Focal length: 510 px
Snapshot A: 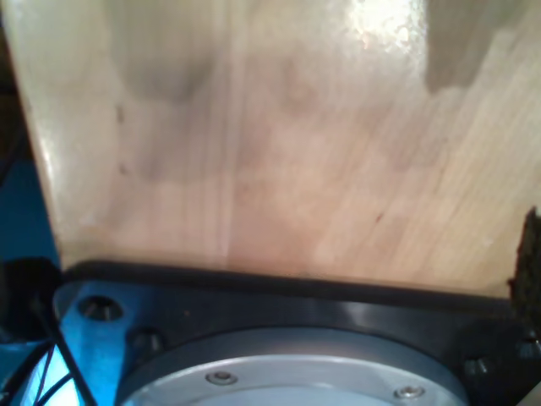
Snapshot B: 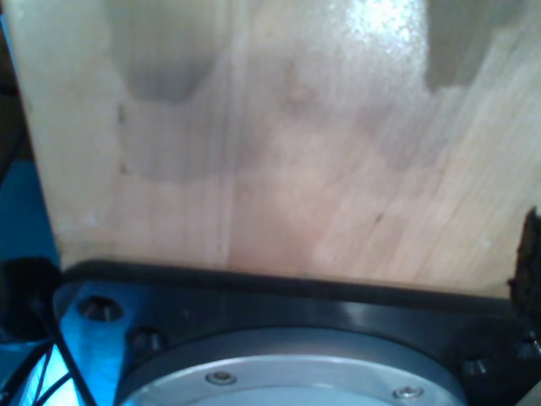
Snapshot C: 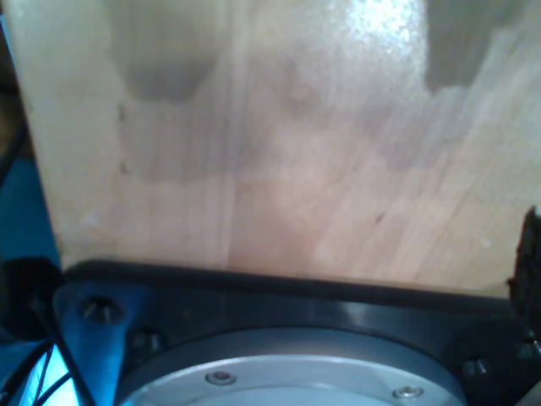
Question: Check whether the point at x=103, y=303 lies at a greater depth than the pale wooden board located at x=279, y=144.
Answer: yes

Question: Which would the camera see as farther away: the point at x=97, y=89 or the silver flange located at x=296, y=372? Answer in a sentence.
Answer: Depth comparison of the point at x=97, y=89 and the silver flange located at x=296, y=372: the farther is the silver flange located at x=296, y=372.

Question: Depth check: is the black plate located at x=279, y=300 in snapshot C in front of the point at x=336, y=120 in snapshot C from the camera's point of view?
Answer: no

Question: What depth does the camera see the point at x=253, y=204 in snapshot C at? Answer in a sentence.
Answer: The depth of the point at x=253, y=204 in snapshot C is 12.2 centimetres.

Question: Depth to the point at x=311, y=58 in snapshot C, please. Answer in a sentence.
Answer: Looking through the camera, the point at x=311, y=58 in snapshot C is about 9.7 centimetres away.

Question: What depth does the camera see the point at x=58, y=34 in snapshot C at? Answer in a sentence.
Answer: In camera coordinates, the point at x=58, y=34 in snapshot C has a depth of 9.5 centimetres.

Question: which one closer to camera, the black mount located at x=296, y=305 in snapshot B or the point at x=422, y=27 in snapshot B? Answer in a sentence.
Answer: Looking at the black mount located at x=296, y=305 in snapshot B and the point at x=422, y=27 in snapshot B, what sits nearer the lens is the point at x=422, y=27 in snapshot B.

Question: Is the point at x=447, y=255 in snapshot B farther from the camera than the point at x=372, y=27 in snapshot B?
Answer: yes

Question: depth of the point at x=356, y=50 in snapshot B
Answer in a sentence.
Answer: Relative to the camera, the point at x=356, y=50 in snapshot B sits at a depth of 9.6 centimetres.

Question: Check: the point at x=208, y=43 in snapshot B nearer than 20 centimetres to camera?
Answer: yes

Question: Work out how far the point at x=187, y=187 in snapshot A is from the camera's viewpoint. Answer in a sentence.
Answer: Along the camera's viewing axis, the point at x=187, y=187 in snapshot A is 11.8 centimetres out.

